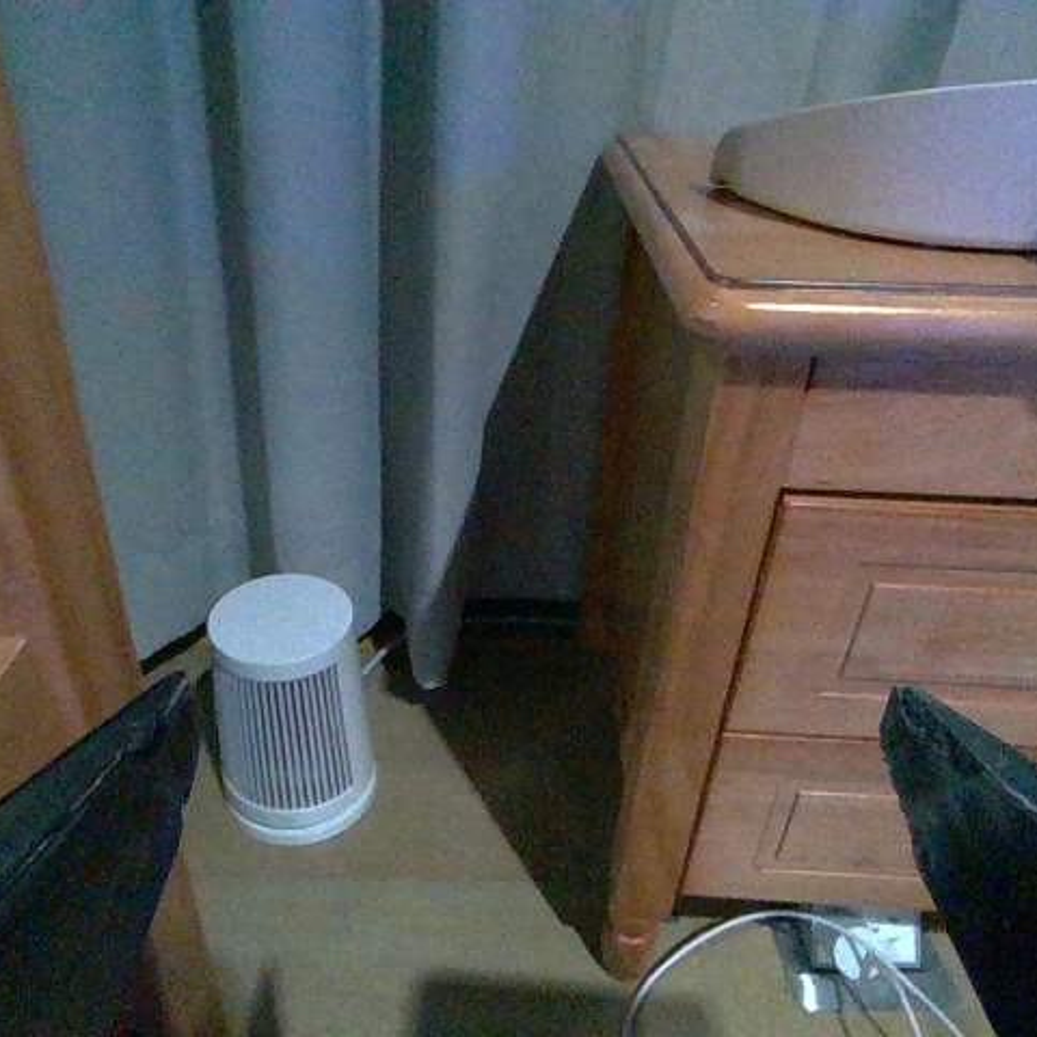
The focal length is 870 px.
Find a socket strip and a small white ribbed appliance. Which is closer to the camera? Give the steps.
Socket strip: pixel (845, 951), depth ~ 59.7 cm
Small white ribbed appliance: pixel (294, 707), depth ~ 69.4 cm
Depths: 59.7 < 69.4
Answer: socket strip
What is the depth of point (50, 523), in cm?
33.0
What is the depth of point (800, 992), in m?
0.60
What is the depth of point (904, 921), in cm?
61.1
